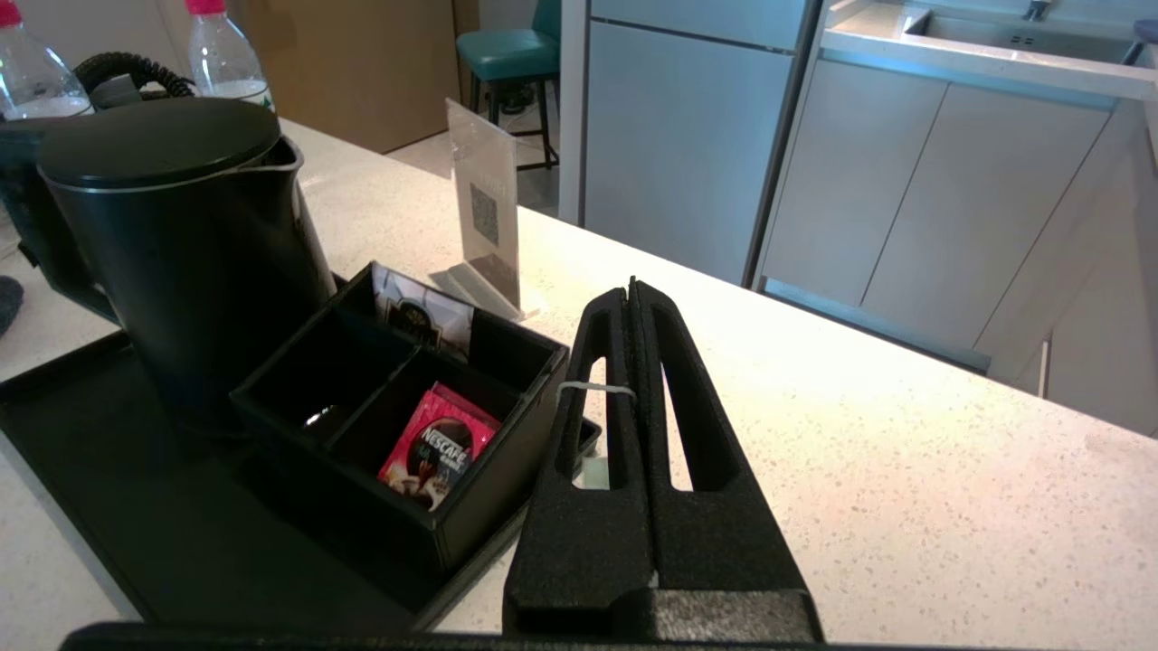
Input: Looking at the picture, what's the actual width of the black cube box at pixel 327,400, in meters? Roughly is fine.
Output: 0.18 meters
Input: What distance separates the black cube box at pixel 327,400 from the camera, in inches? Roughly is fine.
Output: 16 inches
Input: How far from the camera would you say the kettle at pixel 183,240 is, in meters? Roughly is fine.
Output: 0.31 meters
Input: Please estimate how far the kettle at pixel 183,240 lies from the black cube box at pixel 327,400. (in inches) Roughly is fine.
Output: 5 inches
